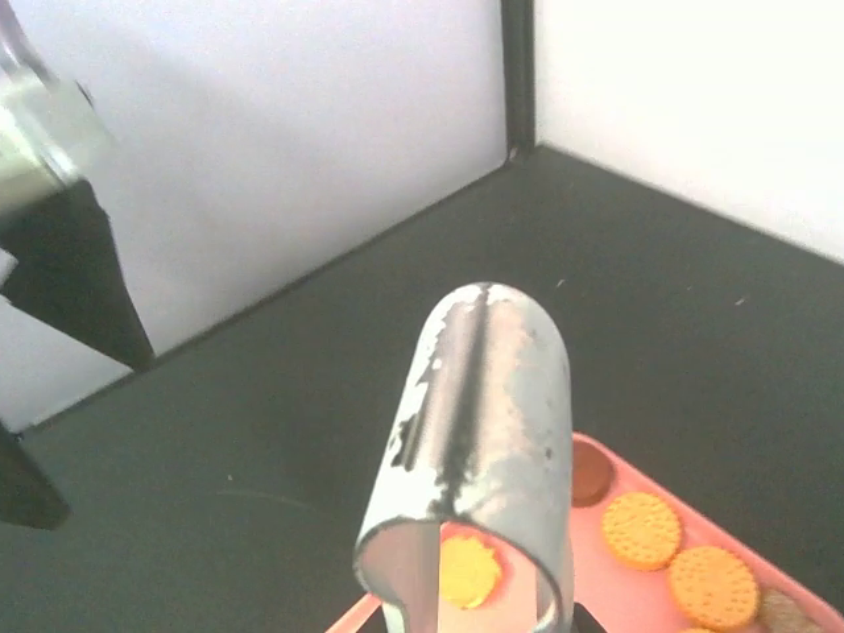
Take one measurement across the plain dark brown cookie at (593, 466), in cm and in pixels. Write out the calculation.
True span ≈ 3.8 cm
Edge pixels: (593, 446), (593, 504)
Apparent span = 504 − 446 = 58 px
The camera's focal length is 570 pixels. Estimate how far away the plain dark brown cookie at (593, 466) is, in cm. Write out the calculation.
Depth = focal length × true span ÷ apparent span = 570 × 3.8 ÷ 58 = 37.3 cm
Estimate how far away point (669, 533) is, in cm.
34.4
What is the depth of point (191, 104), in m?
0.48
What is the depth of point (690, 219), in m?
0.60
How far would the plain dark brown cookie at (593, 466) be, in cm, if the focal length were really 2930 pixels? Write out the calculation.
Depth = focal length × true span ÷ apparent span = 2930 × 3.8 ÷ 58 = 192.0 cm
